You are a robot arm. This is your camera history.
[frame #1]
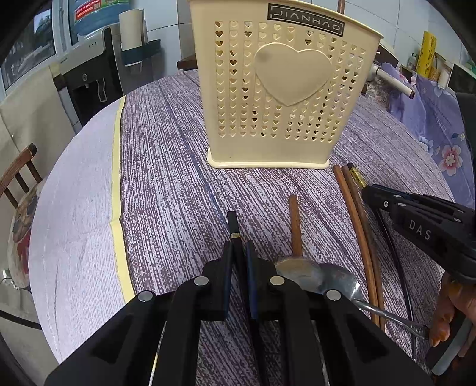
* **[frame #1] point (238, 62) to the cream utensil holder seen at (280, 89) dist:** 36 millimeters
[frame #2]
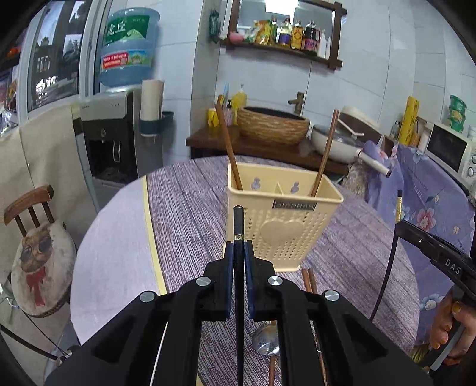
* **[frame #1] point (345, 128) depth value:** 242 millimeters
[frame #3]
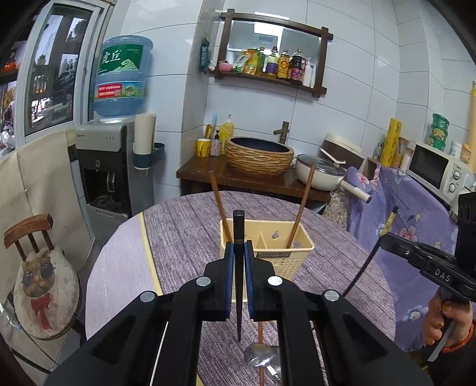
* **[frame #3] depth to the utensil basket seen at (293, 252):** 254 millimeters
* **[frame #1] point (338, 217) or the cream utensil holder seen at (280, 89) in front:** The cream utensil holder seen at (280, 89)
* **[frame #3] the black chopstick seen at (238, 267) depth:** 123 millimeters
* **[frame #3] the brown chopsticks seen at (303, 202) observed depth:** 310 millimeters
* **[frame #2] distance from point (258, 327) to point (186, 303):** 197 millimeters
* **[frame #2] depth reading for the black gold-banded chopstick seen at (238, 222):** 134 millimeters
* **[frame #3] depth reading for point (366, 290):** 346 millimeters
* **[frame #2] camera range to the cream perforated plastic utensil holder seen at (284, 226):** 216 millimeters
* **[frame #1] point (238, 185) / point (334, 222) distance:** 94 millimeters
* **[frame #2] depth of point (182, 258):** 282 millimeters
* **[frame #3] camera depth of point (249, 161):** 854 millimeters
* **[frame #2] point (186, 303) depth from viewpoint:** 63 millimeters
